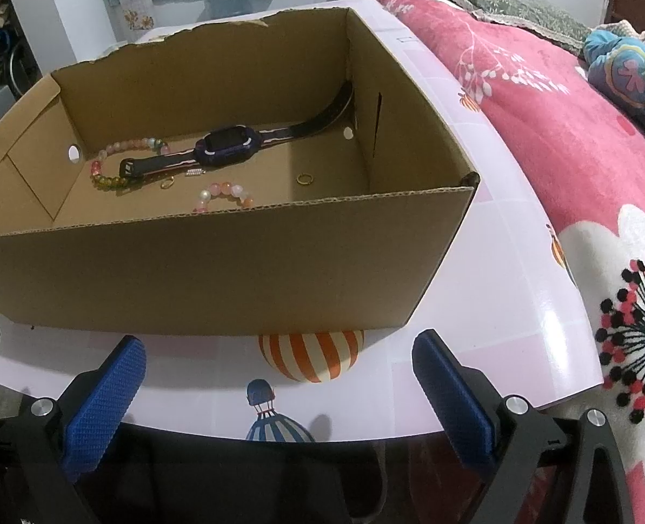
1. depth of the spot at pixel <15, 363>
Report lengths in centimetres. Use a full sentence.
Looking through the camera, the spot at pixel <15, 363> is about 16.1 cm away.
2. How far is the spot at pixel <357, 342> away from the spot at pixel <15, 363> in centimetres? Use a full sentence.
The distance of the spot at pixel <357, 342> from the spot at pixel <15, 363> is about 24.8 cm.
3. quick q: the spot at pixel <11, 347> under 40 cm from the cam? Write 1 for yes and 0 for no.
1
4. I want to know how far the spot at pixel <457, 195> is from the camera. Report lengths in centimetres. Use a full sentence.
By my estimate, the spot at pixel <457, 195> is 9.5 cm from the camera.
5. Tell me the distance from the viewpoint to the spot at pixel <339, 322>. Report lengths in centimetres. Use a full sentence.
From the lens, the spot at pixel <339, 322> is about 17.3 cm away.
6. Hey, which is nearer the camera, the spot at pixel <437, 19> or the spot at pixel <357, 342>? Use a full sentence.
Between the spot at pixel <437, 19> and the spot at pixel <357, 342>, the one that comes first in depth is the spot at pixel <357, 342>.
